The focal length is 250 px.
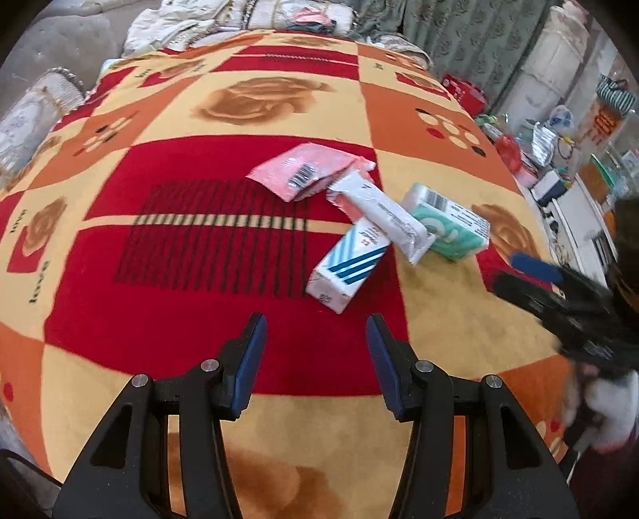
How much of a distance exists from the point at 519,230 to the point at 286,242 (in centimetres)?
32.4

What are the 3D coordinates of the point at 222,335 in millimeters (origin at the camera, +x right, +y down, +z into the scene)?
(-62, 49, 149)

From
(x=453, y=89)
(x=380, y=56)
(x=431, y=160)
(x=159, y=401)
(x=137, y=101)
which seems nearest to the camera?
(x=159, y=401)

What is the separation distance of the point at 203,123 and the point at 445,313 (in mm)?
342

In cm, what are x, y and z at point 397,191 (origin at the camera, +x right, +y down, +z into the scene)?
(8.6, -7.4, 24.3)

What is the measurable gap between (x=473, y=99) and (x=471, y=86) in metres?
0.253

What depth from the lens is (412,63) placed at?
630 millimetres

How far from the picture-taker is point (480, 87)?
145.8cm

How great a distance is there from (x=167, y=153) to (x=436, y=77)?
2.263 metres

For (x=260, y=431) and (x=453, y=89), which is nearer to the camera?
(x=260, y=431)

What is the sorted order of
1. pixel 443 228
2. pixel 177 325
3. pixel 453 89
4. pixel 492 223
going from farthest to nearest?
pixel 453 89
pixel 492 223
pixel 443 228
pixel 177 325

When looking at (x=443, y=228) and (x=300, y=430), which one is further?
(x=443, y=228)

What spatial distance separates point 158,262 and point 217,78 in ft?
1.257

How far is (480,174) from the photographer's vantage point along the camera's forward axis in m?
0.304

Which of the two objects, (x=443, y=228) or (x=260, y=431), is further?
(x=443, y=228)

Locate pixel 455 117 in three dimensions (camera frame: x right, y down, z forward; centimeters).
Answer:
(30.0, -31.0, 40.4)

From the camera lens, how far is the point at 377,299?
0.181 metres

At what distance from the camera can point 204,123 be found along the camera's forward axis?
25.7cm

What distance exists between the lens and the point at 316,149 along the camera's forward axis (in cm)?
22.2

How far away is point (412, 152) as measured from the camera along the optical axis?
28.6 cm

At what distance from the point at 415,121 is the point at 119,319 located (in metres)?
0.462

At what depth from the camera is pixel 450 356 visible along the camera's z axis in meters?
0.166

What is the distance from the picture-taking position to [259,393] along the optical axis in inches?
5.35
